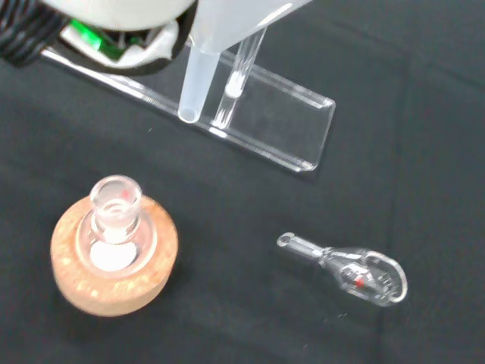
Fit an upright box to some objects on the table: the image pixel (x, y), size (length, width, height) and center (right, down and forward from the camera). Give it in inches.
- clear pear-shaped glass flask: [117, 237], [1.9, 1.4, 3.4], [-3.1, 1.4, 11.4] in

